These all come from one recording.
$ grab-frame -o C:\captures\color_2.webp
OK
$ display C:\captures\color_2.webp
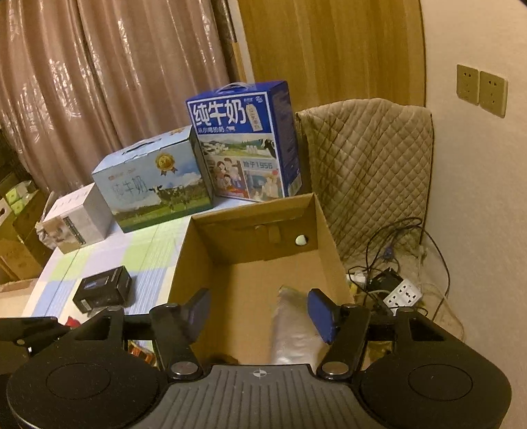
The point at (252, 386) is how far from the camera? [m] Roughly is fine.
0.05 m
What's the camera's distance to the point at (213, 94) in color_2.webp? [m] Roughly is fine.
0.54 m
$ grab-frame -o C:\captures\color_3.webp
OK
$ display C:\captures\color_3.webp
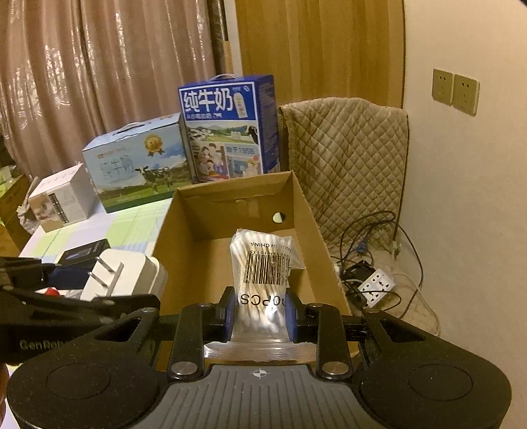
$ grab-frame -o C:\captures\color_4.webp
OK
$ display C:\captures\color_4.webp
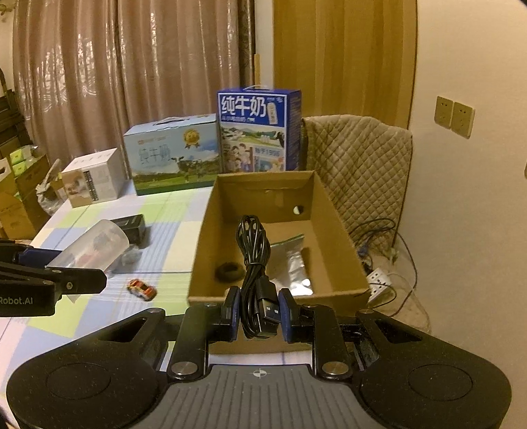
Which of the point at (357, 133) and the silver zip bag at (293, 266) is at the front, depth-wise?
the silver zip bag at (293, 266)
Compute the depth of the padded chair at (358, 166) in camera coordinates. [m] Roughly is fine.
0.84 m
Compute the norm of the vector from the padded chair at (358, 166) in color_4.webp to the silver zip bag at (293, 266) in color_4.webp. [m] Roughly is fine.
0.56 m
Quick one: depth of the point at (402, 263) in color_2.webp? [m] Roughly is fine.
0.80 m
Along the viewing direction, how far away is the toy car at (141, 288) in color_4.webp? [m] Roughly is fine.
0.43 m
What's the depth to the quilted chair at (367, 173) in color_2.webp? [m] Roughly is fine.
0.69 m
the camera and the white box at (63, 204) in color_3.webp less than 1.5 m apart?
yes
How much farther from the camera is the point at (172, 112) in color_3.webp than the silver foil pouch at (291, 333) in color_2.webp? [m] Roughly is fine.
1.12 m
